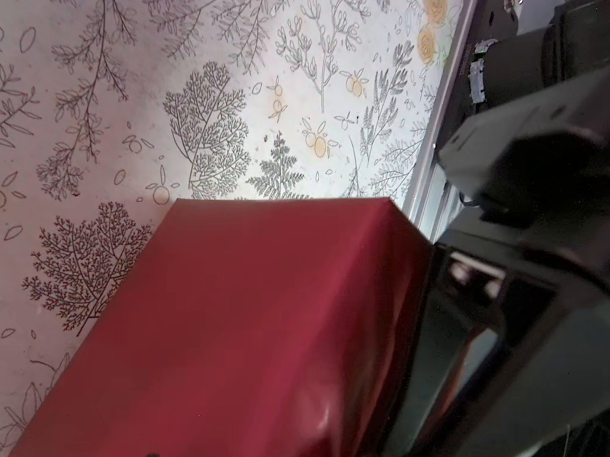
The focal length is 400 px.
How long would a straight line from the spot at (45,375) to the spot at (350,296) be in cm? 14.9 cm
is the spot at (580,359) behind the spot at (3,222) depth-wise no
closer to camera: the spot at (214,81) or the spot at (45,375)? the spot at (45,375)
